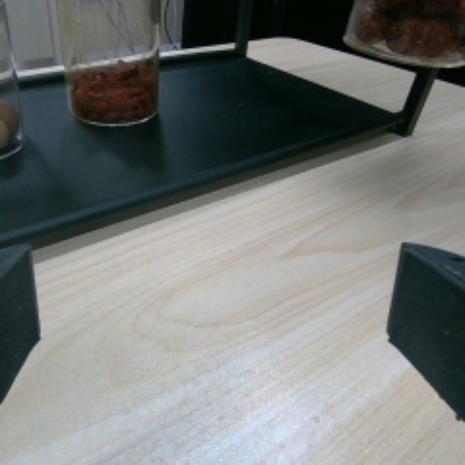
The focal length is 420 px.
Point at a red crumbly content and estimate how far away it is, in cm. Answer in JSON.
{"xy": [113, 92], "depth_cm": 27.4}
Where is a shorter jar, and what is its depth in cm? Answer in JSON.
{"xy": [421, 33], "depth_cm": 20.5}
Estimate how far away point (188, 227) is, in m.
0.214
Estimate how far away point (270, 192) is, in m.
0.245
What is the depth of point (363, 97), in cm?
38.9
